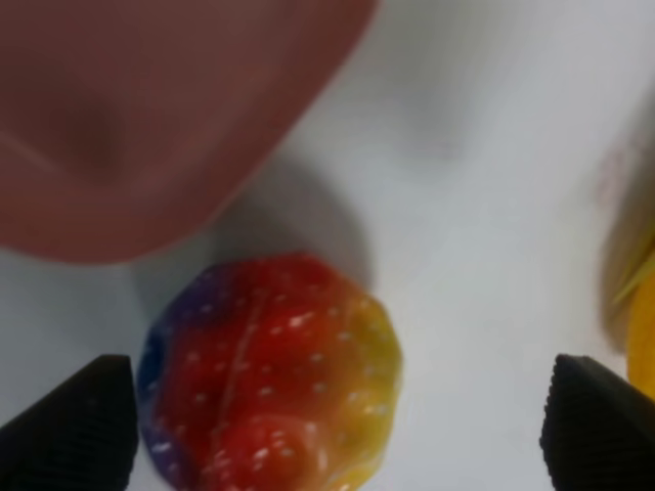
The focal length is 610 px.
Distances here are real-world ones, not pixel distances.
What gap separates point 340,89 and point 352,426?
80mm

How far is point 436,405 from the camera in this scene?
0.184 metres

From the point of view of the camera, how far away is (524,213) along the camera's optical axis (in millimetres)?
166

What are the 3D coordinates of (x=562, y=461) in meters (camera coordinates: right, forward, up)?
(0.044, 0.116, -0.039)

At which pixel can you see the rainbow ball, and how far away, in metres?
[268, 373], 0.128 metres

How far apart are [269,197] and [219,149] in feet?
0.059

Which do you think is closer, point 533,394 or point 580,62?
point 580,62

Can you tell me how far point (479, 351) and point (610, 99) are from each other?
7.6 cm

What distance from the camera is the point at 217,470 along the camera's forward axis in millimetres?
128

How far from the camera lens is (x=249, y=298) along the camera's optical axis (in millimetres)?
135

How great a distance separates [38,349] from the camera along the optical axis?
176 mm

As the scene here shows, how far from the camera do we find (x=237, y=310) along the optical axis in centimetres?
13.4

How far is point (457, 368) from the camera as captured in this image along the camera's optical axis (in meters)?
0.181

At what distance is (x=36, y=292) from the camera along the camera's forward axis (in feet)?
0.558

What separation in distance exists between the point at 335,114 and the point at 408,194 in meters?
0.029

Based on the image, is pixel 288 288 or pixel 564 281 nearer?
pixel 288 288

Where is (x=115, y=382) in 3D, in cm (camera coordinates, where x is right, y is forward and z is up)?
(-3.8, 11.2, -2.4)
